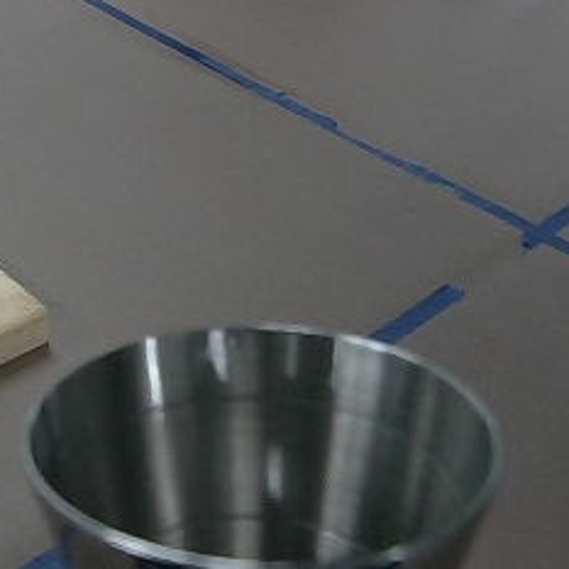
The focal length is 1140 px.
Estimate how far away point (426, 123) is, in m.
0.646
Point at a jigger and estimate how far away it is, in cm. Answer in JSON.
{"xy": [267, 496], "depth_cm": 14.7}
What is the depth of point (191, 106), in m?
0.643
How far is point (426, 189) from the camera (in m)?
0.586
